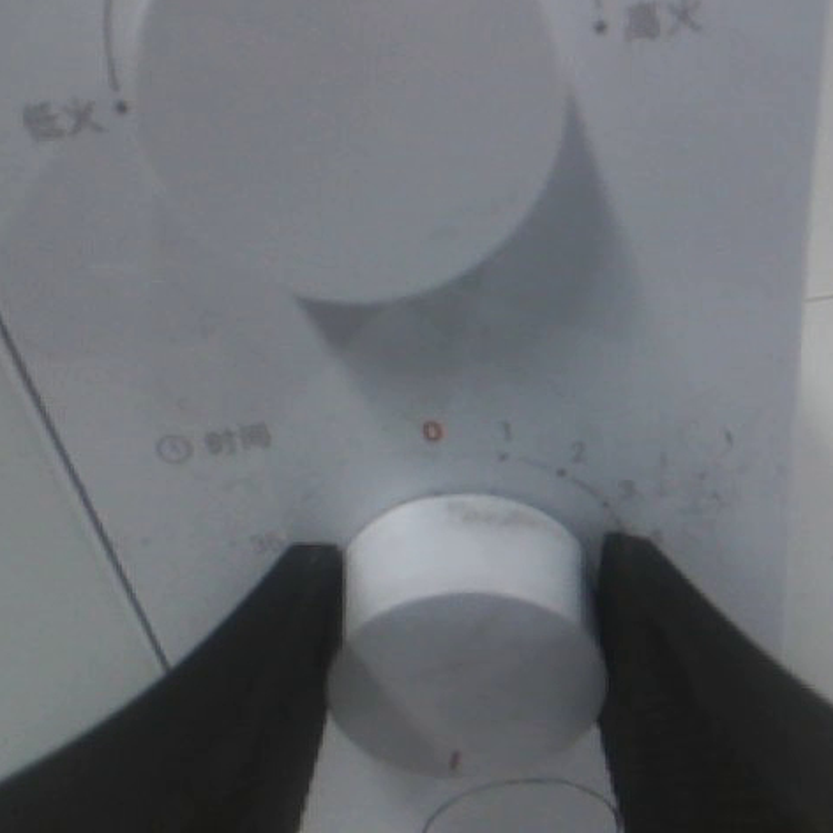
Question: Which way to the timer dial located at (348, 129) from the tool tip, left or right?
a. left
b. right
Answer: a

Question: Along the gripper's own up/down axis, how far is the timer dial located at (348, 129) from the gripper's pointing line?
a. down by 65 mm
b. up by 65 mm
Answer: b

